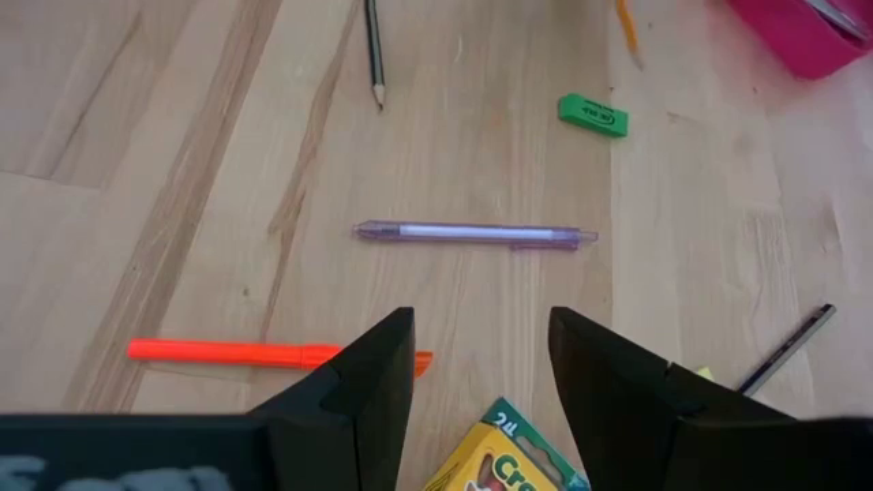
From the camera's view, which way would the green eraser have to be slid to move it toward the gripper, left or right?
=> left
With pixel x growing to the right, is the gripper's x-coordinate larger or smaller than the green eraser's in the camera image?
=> smaller
